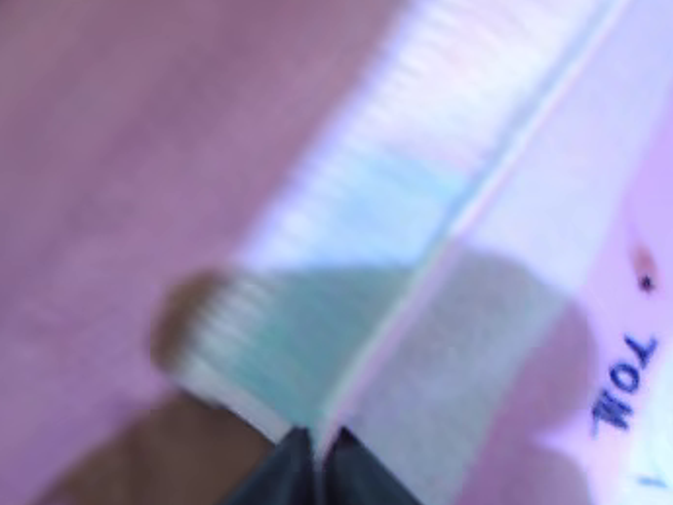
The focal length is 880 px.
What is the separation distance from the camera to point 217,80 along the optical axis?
0.895 feet

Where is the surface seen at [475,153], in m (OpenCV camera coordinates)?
(0.037, -0.027, 0.241)

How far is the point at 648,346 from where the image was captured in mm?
209

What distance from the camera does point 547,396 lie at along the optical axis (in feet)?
0.689

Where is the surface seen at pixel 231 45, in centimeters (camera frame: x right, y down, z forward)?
(-3.3, -6.5, 27.7)

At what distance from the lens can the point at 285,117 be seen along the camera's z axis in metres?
0.263

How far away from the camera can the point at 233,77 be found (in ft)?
0.893

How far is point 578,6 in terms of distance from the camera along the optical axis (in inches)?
9.86

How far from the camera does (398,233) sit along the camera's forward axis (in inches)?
9.33

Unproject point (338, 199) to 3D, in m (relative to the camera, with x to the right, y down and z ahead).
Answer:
(0.001, -0.015, 0.245)

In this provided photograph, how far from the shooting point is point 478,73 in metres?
0.251

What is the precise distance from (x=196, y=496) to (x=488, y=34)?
152 millimetres

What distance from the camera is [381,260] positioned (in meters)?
0.234
